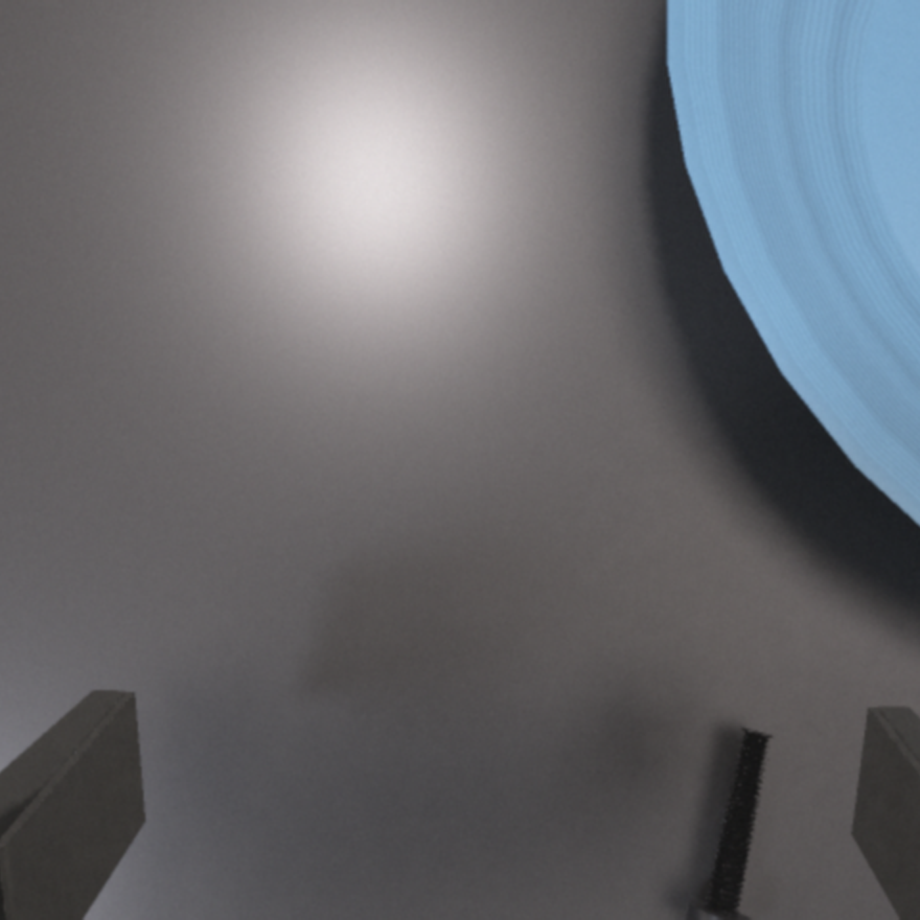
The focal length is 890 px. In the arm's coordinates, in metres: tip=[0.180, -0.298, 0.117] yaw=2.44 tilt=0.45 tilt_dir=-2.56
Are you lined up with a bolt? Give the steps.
Bolt: pixel (735, 836)
Where the gripper would land: (473, 731)
Offset right in the picture: about 0.045 m
Offset up in the picture: about -0.016 m
Picture right, in the arm's axes = (cos(yaw), sin(yaw)) = (cos(2.44), sin(2.44)) = (-0.764, 0.645)
Picture up, in the arm's axes = (-sin(yaw), cos(yaw)) = (-0.645, -0.764)
Move = offset right * picture right + offset up * picture up = 0.045 * (-0.764, 0.645) + (-0.016) * (-0.645, -0.764) = (-0.024, 0.041) m
New position = tip + move = (0.180, -0.298) + (-0.024, 0.041) = (0.156, -0.257) m
Length of the move = sqrt((-0.024)^2 + 0.041^2) = 0.048 m
Lined up (within 0.02 m)? 0.048 >= 0.02, so no
